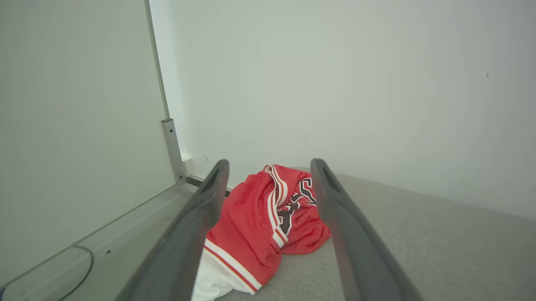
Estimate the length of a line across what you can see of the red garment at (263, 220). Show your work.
Actual size ≈ 13.3 cm
Opposite edges: (237, 185), (287, 253)
Apparent size = √((287 − 237)² + (253 − 185)²) = 84 px
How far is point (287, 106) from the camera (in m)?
0.652
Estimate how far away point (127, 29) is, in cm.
64.0
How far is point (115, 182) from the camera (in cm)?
68.2
